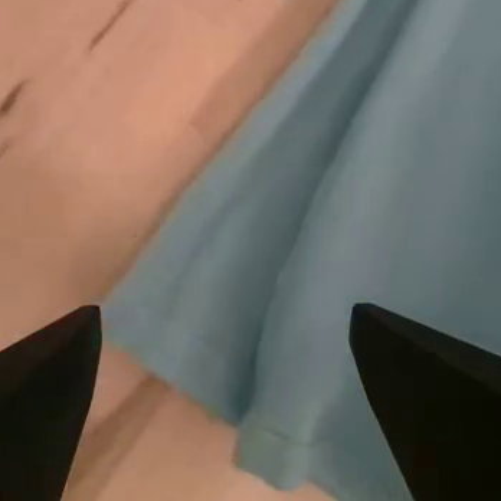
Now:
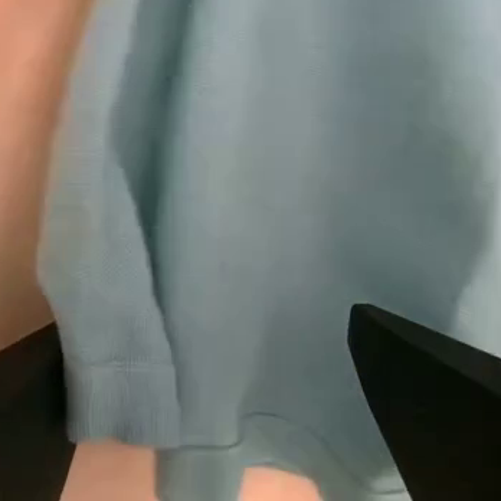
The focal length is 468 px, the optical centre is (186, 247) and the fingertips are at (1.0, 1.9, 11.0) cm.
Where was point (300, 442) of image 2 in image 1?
[364, 483]
